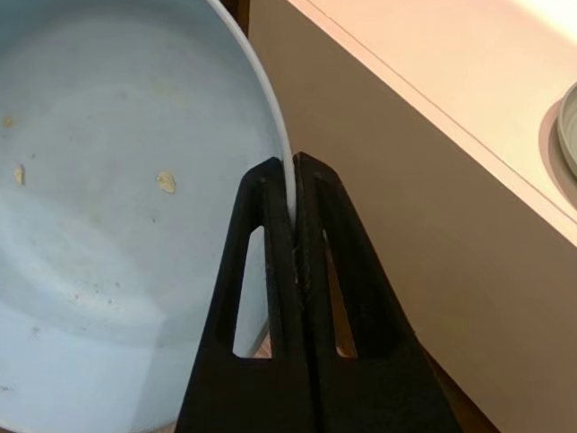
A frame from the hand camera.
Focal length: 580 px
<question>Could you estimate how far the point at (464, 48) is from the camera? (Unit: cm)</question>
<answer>59.0 centimetres</answer>
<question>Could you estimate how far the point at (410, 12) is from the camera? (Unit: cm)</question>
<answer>61.5 centimetres</answer>
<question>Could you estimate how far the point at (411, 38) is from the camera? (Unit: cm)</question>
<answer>59.2 centimetres</answer>
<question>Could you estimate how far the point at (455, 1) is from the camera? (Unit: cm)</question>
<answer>63.5 centimetres</answer>
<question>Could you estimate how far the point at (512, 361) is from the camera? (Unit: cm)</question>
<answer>60.5 centimetres</answer>
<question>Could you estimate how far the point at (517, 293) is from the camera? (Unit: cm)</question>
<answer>54.7 centimetres</answer>
